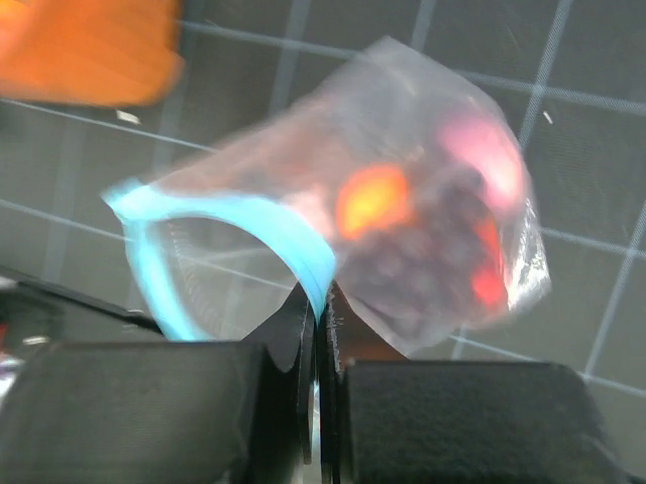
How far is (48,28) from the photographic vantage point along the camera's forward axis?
0.239m

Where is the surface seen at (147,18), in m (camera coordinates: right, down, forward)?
(-0.142, -0.179, 0.314)

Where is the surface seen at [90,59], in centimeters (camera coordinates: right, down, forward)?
(-17.0, -13.2, 28.4)

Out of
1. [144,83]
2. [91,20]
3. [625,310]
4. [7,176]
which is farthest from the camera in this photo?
[7,176]

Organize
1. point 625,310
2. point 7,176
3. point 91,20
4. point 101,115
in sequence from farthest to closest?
point 7,176
point 101,115
point 625,310
point 91,20

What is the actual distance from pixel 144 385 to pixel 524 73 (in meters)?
0.365

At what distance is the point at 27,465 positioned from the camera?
0.094ft

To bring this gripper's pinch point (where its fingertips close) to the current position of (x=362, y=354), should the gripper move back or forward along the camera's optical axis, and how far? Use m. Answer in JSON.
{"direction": "back", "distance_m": 0.070}

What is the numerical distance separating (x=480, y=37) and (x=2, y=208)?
50.8 cm

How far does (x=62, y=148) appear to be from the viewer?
0.406m

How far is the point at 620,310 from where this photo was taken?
0.316 metres

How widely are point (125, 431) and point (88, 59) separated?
0.330 metres

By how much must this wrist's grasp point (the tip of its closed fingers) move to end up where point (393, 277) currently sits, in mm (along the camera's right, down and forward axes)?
(60, 12, 182)

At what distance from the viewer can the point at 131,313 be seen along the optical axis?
405 mm

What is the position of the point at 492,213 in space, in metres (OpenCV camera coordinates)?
(0.136, -0.023, 0.320)

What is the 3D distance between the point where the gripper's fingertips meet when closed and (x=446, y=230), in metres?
0.200

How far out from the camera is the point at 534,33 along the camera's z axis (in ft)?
1.024

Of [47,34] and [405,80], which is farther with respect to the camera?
[405,80]

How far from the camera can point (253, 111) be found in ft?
1.191

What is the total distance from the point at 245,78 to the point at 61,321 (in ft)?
1.051

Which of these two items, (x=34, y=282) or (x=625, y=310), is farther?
(x=34, y=282)

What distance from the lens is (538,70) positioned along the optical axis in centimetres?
31.4

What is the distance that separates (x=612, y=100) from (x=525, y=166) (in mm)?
80

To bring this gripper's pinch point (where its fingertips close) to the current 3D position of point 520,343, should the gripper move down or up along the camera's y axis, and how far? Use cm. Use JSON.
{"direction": "down", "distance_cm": 6.9}

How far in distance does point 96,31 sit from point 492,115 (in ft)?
0.988

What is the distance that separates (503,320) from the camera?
0.334 metres

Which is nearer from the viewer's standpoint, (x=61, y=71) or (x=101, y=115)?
(x=61, y=71)
